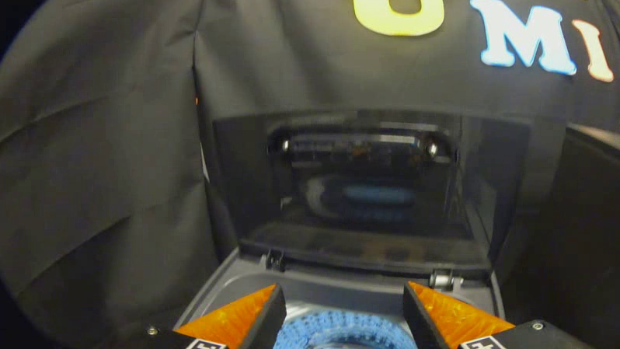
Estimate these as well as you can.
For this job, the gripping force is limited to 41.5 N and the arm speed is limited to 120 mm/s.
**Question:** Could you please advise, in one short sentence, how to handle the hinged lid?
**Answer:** Hold it by the edge and lower it slowly, keeping the gripper clear of the hinges.

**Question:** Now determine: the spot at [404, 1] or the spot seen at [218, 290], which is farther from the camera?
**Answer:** spot at [404, 1]

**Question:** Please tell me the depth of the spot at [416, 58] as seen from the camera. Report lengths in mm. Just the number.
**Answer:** 636

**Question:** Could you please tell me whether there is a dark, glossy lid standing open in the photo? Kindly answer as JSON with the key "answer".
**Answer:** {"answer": "yes"}

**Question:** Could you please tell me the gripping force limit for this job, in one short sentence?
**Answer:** The gripping force limit is 41.5 N.

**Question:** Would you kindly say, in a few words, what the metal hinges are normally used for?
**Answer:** Letting a lid swing open and shut

